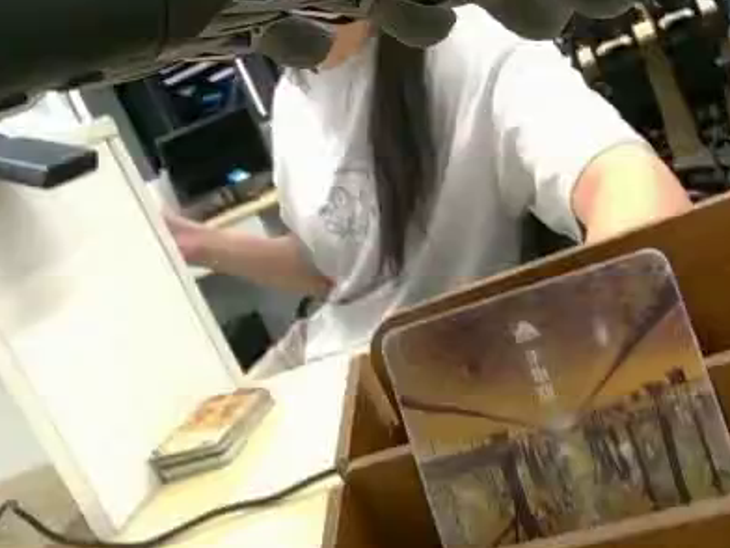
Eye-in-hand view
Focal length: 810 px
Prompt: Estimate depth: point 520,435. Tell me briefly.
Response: It's about 14.0 cm away.

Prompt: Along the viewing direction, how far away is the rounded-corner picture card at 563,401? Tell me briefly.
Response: Approximately 13.7 cm.

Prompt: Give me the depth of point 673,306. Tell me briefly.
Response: Estimated at 12.9 cm.

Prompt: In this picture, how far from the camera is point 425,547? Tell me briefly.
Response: The depth is 15.6 cm.

